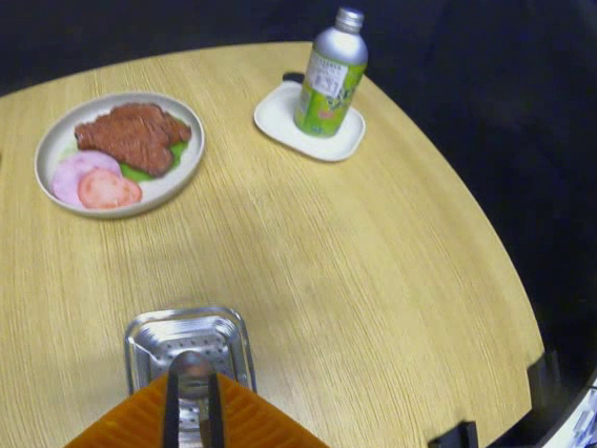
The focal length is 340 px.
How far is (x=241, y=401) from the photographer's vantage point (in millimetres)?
110

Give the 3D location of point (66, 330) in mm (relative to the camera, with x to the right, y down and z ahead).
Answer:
(-201, 111, 242)

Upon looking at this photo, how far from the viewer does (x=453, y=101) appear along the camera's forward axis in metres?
0.783

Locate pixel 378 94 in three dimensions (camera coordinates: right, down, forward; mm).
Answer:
(145, -238, 521)

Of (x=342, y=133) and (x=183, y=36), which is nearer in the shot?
(x=342, y=133)

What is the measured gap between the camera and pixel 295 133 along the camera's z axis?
427mm

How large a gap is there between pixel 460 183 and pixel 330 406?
360 millimetres

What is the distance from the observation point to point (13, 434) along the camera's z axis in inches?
6.79

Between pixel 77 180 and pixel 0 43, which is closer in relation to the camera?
pixel 77 180

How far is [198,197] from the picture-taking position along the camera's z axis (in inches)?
13.66

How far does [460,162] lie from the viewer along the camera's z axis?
0.869 meters

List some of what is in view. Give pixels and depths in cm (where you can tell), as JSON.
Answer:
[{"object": "metal cutlery holder", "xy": [191, 338]}, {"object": "wooden counter", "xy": [372, 269], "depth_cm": 34.4}, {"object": "white coaster", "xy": [345, 145], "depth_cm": 43.1}, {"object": "bottle", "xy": [332, 76], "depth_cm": 32.7}]

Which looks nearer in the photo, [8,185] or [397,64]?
[8,185]

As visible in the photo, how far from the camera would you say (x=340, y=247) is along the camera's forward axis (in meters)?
0.351

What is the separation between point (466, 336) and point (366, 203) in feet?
0.670

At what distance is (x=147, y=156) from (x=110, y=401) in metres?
0.283

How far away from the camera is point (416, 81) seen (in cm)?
84.9

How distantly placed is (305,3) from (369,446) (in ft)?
2.660
